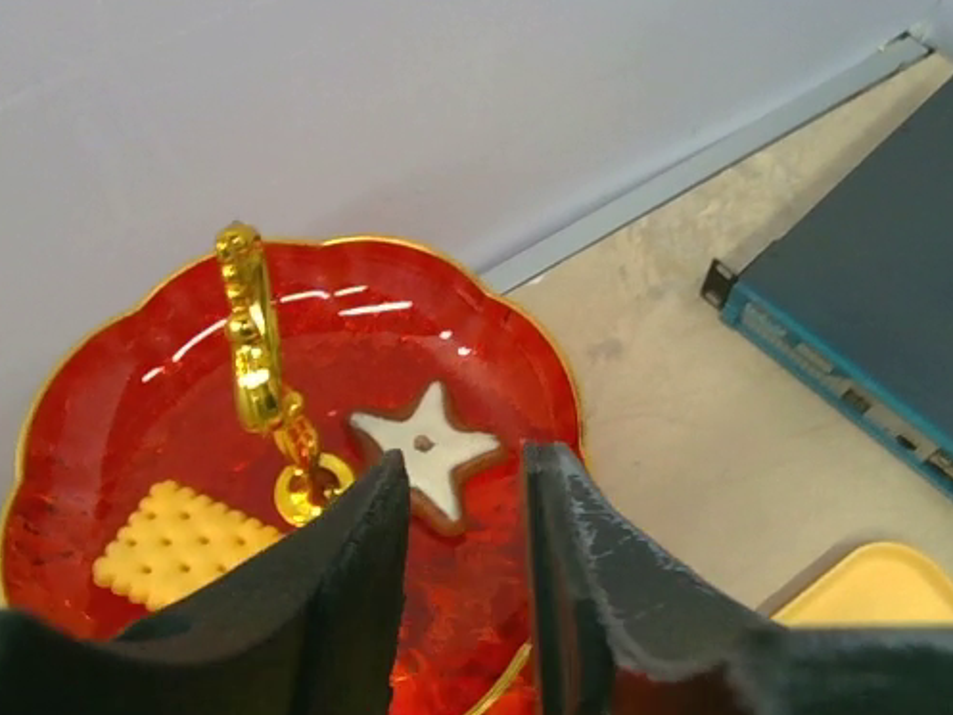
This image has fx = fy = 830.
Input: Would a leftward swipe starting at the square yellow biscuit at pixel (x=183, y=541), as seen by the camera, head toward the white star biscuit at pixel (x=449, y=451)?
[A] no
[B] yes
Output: A
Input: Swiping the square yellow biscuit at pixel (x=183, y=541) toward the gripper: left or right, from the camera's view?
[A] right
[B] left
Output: A
